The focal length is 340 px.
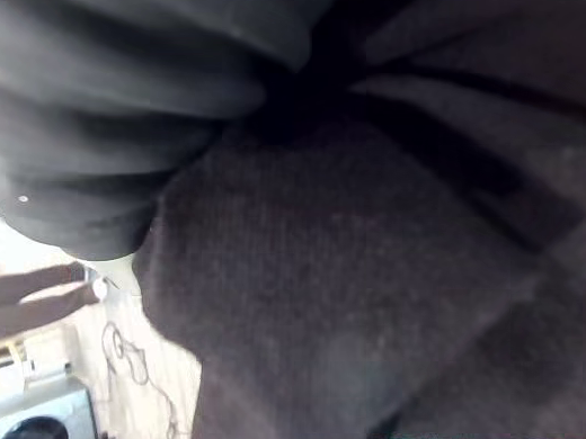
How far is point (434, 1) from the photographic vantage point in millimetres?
57

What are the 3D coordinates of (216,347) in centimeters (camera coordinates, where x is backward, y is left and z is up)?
(-6.5, 1.4, -2.4)

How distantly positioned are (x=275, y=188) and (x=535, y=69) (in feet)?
0.170

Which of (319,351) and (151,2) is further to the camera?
(319,351)

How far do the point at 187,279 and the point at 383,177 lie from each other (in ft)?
0.139

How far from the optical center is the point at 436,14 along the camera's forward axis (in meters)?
0.059

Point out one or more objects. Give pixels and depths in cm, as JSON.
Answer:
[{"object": "black cloth", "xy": [384, 299], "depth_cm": 6.1}]

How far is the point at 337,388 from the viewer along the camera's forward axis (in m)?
0.062

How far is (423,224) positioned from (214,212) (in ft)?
0.128

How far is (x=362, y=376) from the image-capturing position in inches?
2.42

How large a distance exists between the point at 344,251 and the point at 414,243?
0.013 m

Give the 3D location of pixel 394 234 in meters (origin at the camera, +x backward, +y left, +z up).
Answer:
(-0.063, -0.019, -0.003)

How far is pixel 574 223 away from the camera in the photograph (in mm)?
60

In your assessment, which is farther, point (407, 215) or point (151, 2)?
point (407, 215)

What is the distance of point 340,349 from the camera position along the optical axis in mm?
62

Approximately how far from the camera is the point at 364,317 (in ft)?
0.202

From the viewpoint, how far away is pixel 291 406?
0.062m
